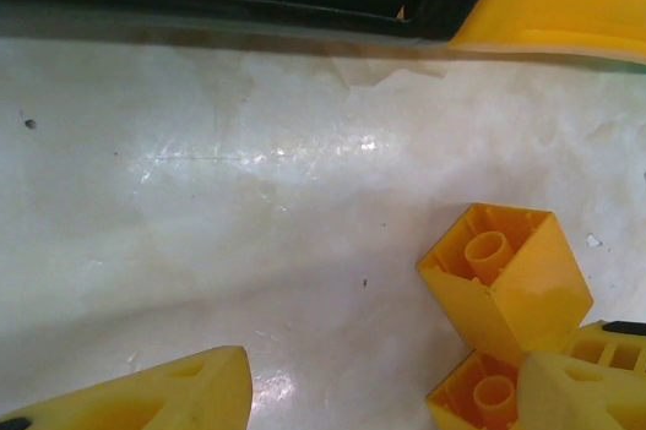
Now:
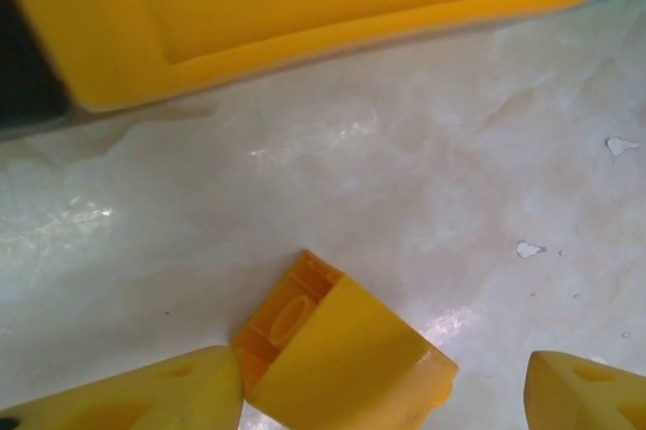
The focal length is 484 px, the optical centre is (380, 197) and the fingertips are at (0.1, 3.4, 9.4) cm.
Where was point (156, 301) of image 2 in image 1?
[379, 213]
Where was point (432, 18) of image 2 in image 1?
[621, 49]
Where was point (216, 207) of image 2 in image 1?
[430, 149]
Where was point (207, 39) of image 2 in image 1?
[539, 21]
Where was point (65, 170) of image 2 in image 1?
[349, 90]
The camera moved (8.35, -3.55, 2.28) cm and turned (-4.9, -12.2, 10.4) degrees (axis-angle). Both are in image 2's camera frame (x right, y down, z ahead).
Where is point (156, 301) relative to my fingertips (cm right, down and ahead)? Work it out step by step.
In image 1: (379, 213)
Lens distortion: small
With the camera's turn undone = (379, 213) rotated by (4.9, 12.2, -10.4) degrees = (482, 162)
Parallax in x = 482 − 156 = 326 px
Pixels from centre = 482 − 380 = 102 px
Depth = (focal length × move right − pixels from centre × move ahead) / parallax = (484 × 8.35 − 102 × 2.28) / 326 = (4041.4 − 232.56) / 326 = 3808.84 / 326 = 11.7 cm
Right of the camera = (x − centre x) × depth / focal length = (156 − 380) × 11.7 / 484 = -5.4 cm
Down from the camera = (y − centre y) × depth / focal length = (301 − 197) × 11.7 / 484 = 2.5 cm
Offset = (right, down, depth) − fingertips = (-5.4, 2.5, 11.7) − (0.1, 3.4, 9.4) = (-5.5, -0.9, 2.3) cm
Between the fingers? no
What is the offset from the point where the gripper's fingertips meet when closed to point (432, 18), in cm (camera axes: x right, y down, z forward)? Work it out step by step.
In image 1: (621, 49)
Lens distortion: small
With the camera's turn undone = (621, 49) rotated by (4.9, 12.2, -10.4) degrees = (737, -82)
Parallax in x = 737 − 432 = 305 px
Pixels from centre = 737 − 380 = 357 px
Depth = (focal length × move right − pixels from centre × move ahead) / parallax = (484 × 8.35 − 357 × 2.28) / 305 = (4041.4 − 813.96) / 305 = 3227.44 / 305 = 10.6 cm
Right of the camera = (x − centre x) × depth / focal length = (432 − 380) × 10.6 / 484 = 1.1 cm
Down from the camera = (y − centre y) × depth / focal length = (18 − 197) × 10.6 / 484 = -3.9 cm
Offset = (right, down, depth) − fingertips = (1.1, -3.9, 10.6) − (0.1, 3.4, 9.4) = (1.0, -7.3, 1.2) cm
Between the fingers? no
